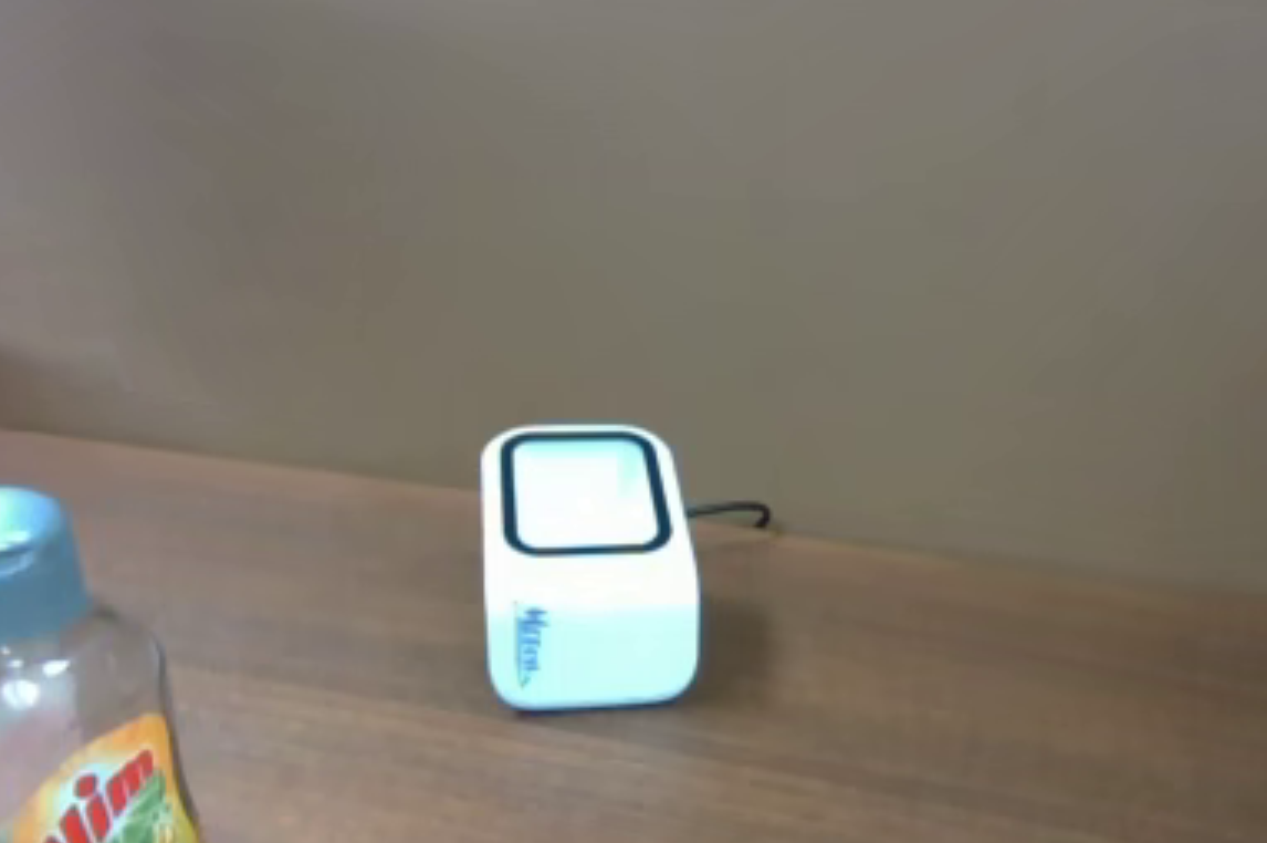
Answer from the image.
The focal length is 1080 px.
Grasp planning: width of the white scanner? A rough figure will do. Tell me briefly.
About 88 millimetres.

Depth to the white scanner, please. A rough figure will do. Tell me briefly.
The white scanner sits about 448 millimetres away.

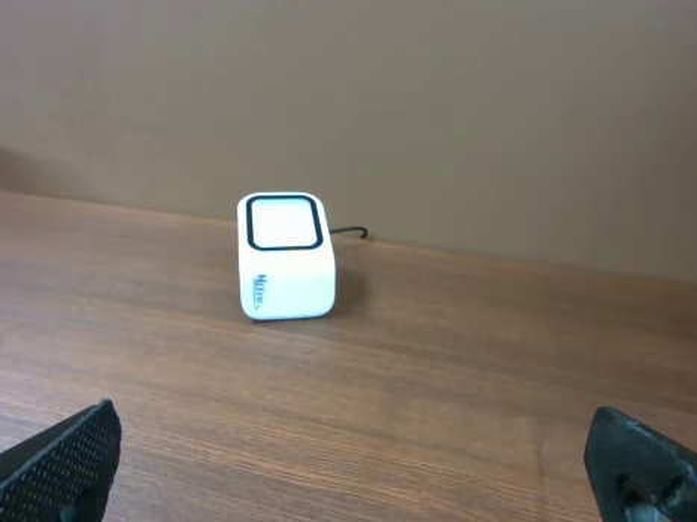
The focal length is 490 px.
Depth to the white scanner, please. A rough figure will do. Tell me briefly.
The white scanner sits about 448 millimetres away.

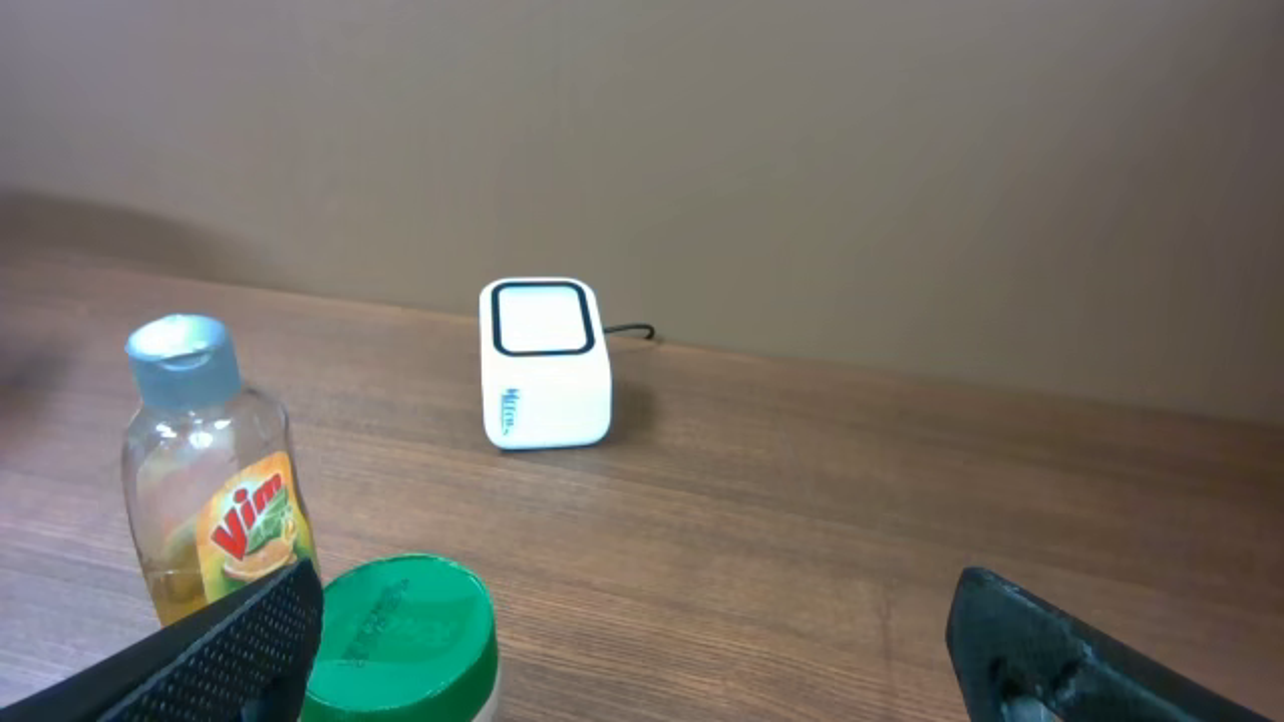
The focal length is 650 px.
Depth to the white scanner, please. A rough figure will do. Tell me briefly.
The white scanner sits about 449 millimetres away.

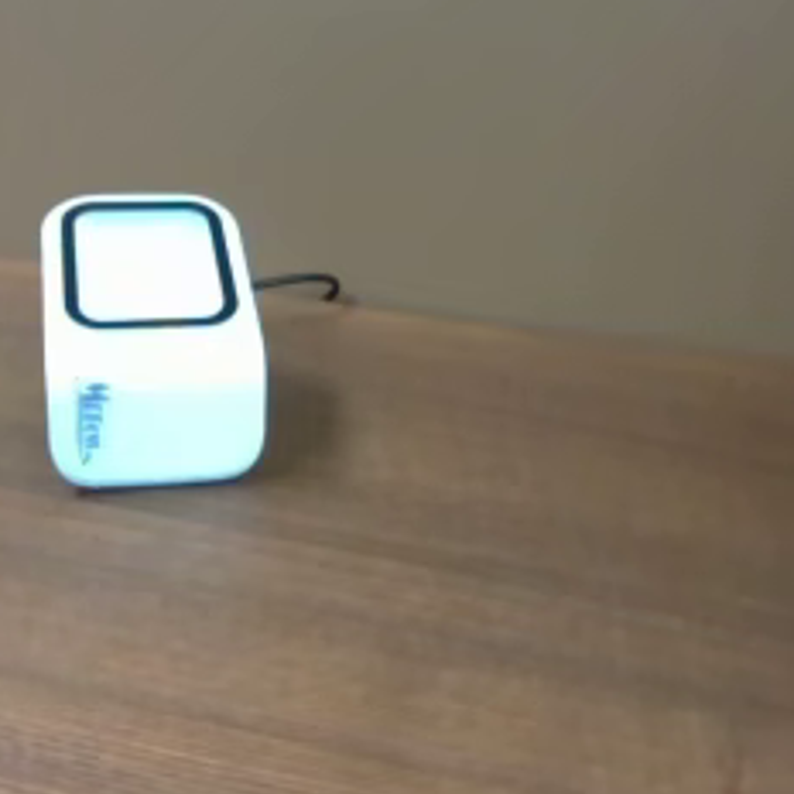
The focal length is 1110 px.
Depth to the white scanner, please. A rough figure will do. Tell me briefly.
The white scanner sits about 448 millimetres away.

